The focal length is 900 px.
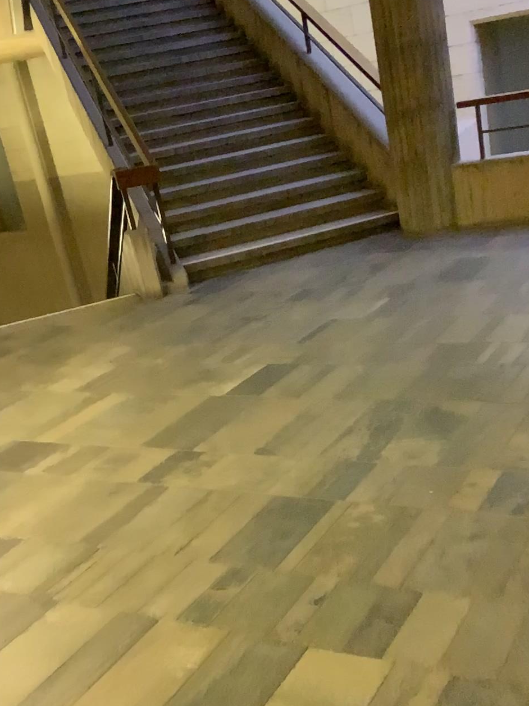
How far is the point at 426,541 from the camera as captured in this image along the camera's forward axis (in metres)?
2.73

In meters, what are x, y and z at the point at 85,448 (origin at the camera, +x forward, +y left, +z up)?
(4.10, 0.81, -0.43)

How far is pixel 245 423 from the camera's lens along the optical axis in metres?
4.01

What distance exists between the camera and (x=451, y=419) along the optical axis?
142 inches

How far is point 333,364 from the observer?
4.55m

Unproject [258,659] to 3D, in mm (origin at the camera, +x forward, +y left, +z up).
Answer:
(2336, 18, -810)

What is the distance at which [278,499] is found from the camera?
10.6ft

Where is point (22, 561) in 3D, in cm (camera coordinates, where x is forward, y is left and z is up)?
(314, 84, -73)

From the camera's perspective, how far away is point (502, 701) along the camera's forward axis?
1.99 meters

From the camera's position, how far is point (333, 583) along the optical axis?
262 centimetres

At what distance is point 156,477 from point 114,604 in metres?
0.90

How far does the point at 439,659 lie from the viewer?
2176 millimetres

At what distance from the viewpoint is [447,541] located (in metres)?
2.71
